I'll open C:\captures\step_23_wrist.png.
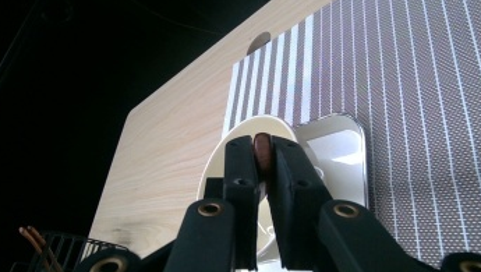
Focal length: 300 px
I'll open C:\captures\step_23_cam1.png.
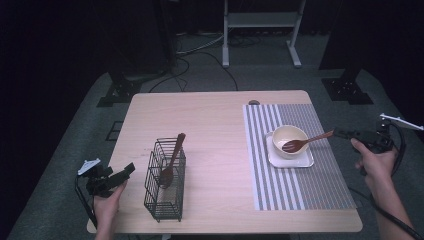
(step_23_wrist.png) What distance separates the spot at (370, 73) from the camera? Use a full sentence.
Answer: The spot at (370, 73) sits 11 inches from the camera.
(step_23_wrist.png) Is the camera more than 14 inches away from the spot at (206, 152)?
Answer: yes
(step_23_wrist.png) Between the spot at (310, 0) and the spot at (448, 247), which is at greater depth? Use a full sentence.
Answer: For the spot at (310, 0) versus the spot at (448, 247), the deeper object is the spot at (310, 0).
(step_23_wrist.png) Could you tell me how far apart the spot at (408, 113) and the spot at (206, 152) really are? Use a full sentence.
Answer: Measured point to point, the spot at (408, 113) and the spot at (206, 152) are 11 inches apart.
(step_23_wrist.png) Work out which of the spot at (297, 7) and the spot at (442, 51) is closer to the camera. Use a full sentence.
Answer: Between the spot at (297, 7) and the spot at (442, 51), the one that comes first in depth is the spot at (442, 51).
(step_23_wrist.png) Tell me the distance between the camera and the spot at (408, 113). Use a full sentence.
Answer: From the lens, the spot at (408, 113) is about 9 inches away.
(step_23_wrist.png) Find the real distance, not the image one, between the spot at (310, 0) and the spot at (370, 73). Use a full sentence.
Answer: A string stretched from the spot at (310, 0) to the spot at (370, 73) would measure 6 inches.
